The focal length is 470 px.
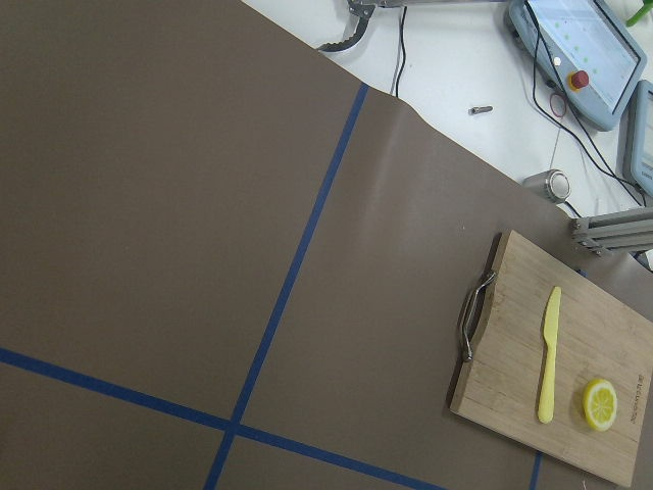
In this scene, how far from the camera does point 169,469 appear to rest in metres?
0.419

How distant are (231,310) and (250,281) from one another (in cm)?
3.4

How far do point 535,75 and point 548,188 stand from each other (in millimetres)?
218

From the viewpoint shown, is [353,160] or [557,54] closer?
[353,160]

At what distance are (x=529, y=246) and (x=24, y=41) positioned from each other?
0.588 m

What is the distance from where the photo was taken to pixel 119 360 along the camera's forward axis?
411mm

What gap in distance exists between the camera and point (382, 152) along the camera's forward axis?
54.9cm

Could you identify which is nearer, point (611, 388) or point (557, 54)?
point (611, 388)

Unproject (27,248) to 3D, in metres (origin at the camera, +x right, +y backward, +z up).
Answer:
(-0.247, -0.390, -0.001)

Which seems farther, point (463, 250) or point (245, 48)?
point (463, 250)

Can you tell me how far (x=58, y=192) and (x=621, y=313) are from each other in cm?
72.4

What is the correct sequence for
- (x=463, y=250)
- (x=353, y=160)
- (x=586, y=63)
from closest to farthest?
(x=353, y=160) → (x=463, y=250) → (x=586, y=63)

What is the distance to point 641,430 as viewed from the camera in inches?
27.39

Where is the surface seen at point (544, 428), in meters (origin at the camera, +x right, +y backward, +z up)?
(0.272, -0.593, -0.226)

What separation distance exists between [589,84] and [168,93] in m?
0.754

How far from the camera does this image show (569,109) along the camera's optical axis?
2.825 feet

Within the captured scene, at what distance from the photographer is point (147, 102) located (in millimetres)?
444

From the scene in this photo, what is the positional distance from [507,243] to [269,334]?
0.324 meters

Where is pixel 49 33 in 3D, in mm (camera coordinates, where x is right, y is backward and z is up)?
(-244, -414, 188)

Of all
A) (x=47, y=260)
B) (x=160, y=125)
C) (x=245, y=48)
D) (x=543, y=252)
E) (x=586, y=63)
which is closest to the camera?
(x=47, y=260)

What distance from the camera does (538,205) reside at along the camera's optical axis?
2.130 ft

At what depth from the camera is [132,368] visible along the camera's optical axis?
415mm

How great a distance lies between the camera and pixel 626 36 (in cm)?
91.2
